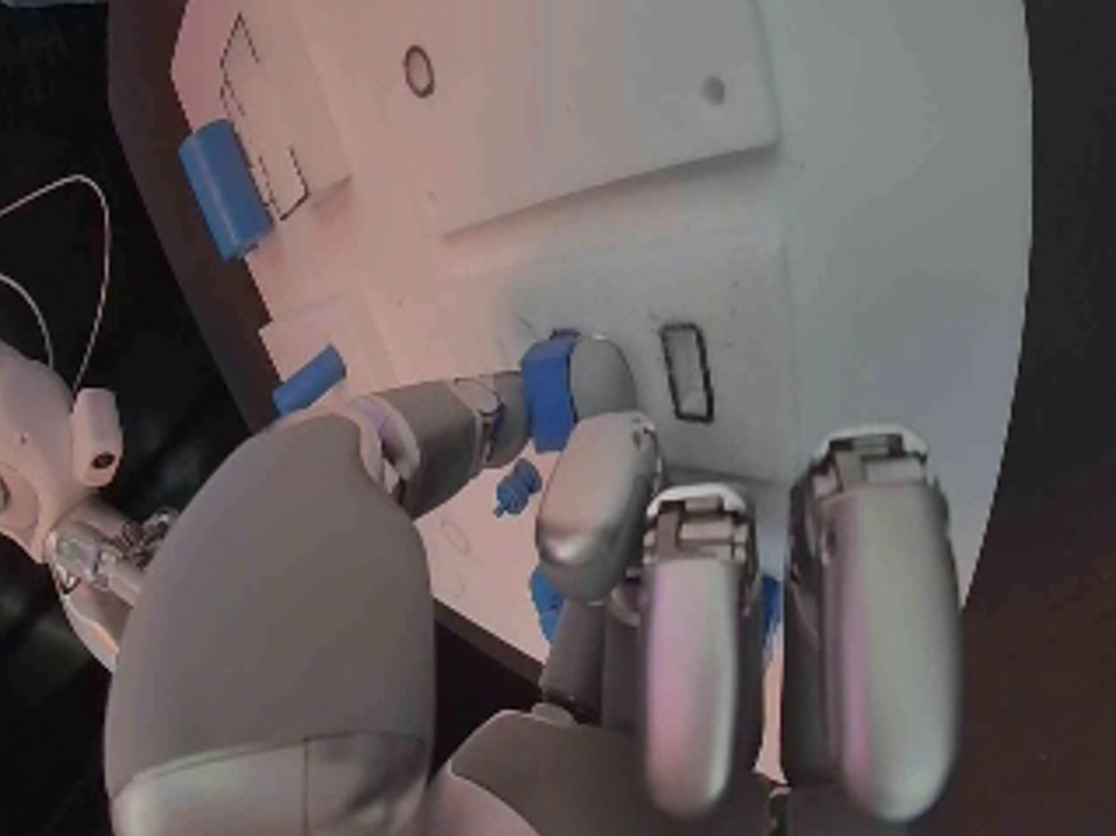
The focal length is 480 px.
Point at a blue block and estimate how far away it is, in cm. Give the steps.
Pixel: (222, 180)
Endpoints: (202, 129), (250, 249)
Span in pixels = sqrt((250 - 202)**2 + (249 - 129)**2) = 129 px
Physical span ~ 6.2 cm
Distance = focal length * physical span / span in pixels = 480 * 6.2 / 129 = 23.1 cm
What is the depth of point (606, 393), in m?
0.128
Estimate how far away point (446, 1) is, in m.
0.104
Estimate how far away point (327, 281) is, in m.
0.236
